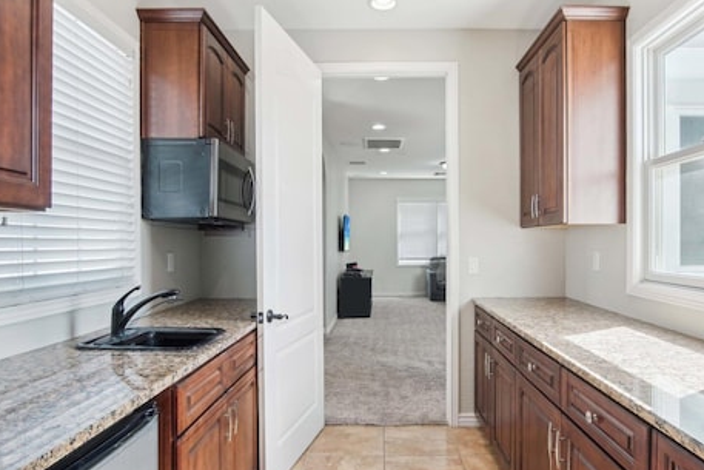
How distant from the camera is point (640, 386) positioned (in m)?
1.14

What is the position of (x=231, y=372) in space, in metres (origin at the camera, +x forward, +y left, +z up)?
(1.93, 0.50, -0.58)

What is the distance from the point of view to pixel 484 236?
301 cm

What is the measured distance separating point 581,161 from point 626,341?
1.02m

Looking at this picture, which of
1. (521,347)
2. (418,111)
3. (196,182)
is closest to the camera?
(521,347)

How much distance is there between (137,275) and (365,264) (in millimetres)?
7769

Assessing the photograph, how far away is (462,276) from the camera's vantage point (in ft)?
9.90

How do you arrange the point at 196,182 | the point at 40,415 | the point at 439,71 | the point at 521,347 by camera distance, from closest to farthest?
1. the point at 40,415
2. the point at 521,347
3. the point at 196,182
4. the point at 439,71

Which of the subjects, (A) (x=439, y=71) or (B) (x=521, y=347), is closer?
(B) (x=521, y=347)

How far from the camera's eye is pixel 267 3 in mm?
2843

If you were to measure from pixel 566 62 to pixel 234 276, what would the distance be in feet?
7.85

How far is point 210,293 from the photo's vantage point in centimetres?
315

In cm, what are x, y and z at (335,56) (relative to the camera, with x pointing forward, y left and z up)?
(310, 10, 120)

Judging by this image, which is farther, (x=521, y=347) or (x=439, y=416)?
(x=439, y=416)

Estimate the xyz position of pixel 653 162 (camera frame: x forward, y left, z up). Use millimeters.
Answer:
(2097, -1476, 352)

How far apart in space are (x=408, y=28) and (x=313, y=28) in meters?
0.64

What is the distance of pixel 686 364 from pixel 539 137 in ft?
5.21

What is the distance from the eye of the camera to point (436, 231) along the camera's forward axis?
399 inches

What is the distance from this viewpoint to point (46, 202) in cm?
136

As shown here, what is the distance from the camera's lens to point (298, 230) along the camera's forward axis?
2.57 m

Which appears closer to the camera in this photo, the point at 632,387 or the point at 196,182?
the point at 632,387

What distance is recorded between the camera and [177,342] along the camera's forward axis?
205cm

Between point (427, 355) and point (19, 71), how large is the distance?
4.34 metres
